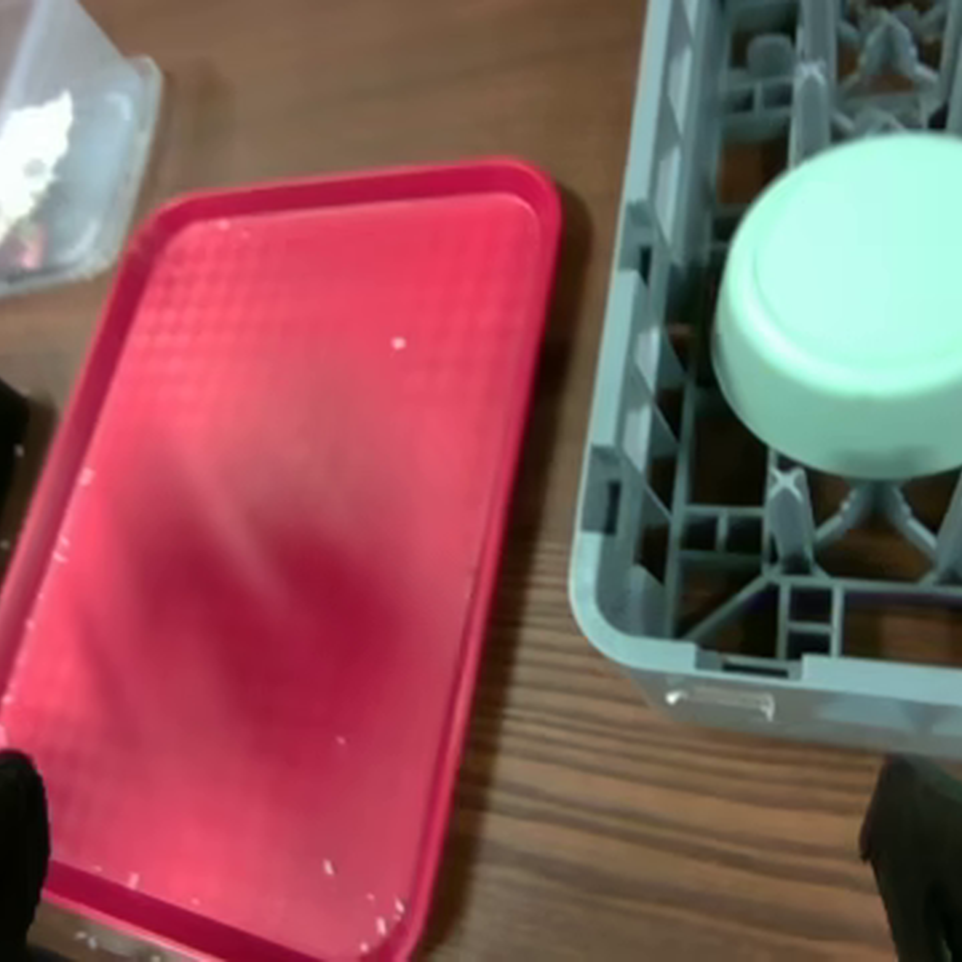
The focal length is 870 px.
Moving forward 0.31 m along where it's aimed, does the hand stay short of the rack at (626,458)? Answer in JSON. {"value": false}
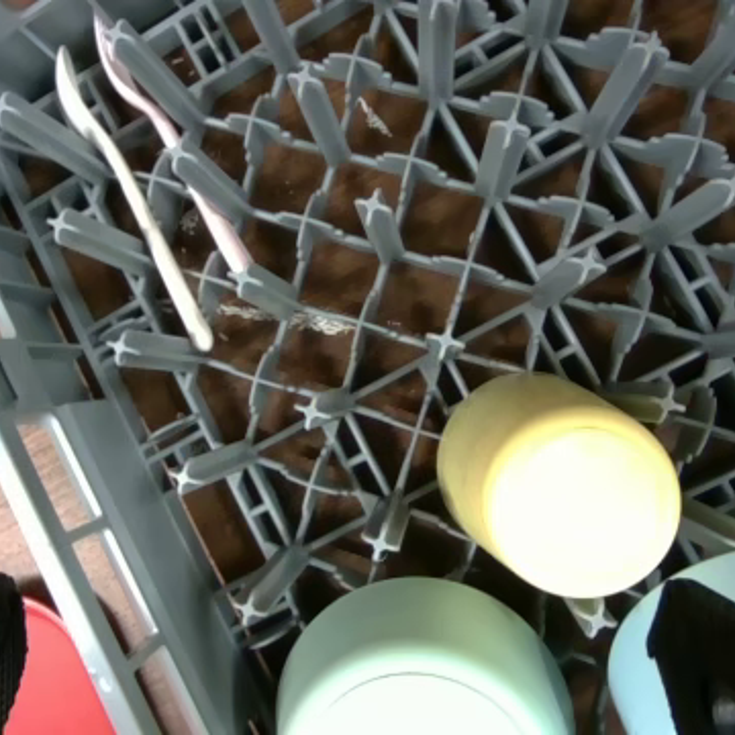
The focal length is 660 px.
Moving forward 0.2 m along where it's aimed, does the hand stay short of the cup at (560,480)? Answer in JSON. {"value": false}
